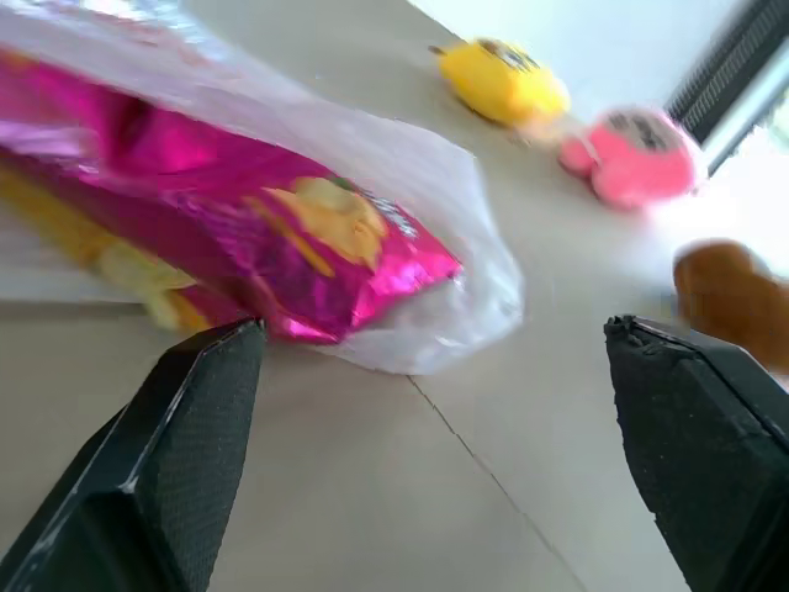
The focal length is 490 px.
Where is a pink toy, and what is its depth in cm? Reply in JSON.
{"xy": [636, 157], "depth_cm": 34.3}
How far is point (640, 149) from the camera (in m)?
0.342
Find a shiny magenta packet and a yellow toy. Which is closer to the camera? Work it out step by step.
Shiny magenta packet: at (284, 243), depth ≈ 13.1 cm
Yellow toy: at (506, 79), depth ≈ 36.6 cm
Compare the depths: 13.1 < 36.6
Closer: shiny magenta packet
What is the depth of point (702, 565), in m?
0.067
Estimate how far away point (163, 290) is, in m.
0.136
